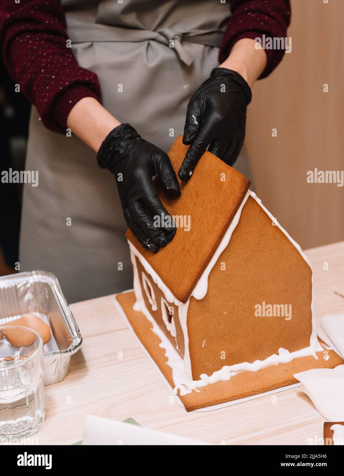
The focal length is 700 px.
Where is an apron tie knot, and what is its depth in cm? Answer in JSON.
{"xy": [176, 44], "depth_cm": 115.2}
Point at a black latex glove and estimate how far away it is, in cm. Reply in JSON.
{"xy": [139, 183], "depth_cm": 96.9}
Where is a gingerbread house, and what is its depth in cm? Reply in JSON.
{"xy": [223, 282], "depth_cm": 87.0}
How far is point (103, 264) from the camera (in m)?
1.24
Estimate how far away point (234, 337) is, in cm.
89.6
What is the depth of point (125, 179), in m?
1.00
